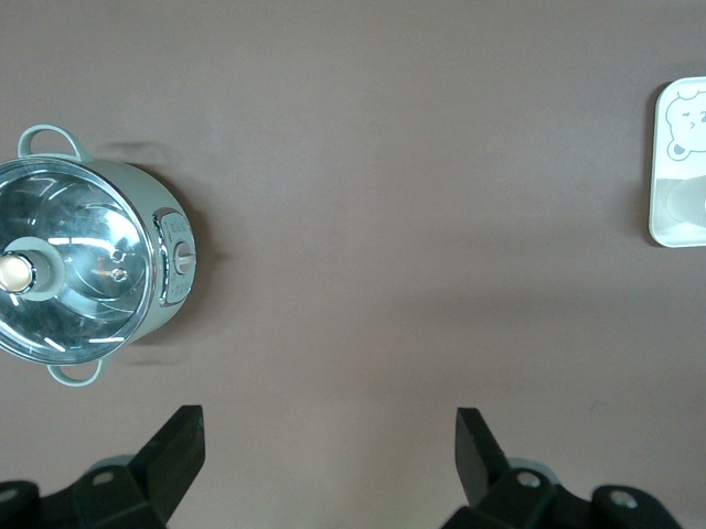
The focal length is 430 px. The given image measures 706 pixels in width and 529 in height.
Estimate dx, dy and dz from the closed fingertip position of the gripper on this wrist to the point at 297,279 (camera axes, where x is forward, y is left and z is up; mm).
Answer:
(451, 75, 48)

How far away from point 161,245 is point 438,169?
366 millimetres

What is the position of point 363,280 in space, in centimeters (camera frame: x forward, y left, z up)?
(61.3, -1.0, -1.6)

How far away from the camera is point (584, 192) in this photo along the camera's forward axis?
1.923ft

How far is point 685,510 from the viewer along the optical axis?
0.659 meters

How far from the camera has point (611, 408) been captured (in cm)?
63.6

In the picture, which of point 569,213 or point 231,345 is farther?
point 231,345

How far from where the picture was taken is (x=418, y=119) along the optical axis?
57.5cm

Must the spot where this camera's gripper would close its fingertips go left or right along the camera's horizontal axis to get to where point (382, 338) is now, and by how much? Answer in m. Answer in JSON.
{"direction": "right", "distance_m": 0.048}

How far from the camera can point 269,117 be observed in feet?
1.899

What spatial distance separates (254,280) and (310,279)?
3.21 inches

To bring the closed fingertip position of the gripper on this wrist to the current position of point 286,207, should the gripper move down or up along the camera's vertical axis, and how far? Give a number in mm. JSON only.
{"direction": "up", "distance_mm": 148}

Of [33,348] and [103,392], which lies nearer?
[33,348]

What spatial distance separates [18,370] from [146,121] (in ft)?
1.416

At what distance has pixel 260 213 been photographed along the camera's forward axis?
60.1cm

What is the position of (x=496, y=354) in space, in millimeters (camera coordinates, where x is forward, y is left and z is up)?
(627, -206, -125)

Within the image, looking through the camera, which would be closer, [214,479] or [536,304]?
[536,304]

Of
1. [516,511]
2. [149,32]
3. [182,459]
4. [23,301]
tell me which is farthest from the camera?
[149,32]

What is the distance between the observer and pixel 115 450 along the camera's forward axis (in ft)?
2.196

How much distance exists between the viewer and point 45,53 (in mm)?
572

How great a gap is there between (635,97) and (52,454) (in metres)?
1.009

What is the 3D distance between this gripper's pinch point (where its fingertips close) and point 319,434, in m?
0.530

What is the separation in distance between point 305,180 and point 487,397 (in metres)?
0.415

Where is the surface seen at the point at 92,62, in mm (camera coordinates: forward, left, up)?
(572, 357, 280)

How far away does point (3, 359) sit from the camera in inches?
25.49

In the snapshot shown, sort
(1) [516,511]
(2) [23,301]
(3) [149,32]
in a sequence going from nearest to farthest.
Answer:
(1) [516,511], (2) [23,301], (3) [149,32]

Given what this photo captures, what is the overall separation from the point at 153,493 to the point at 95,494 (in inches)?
0.80
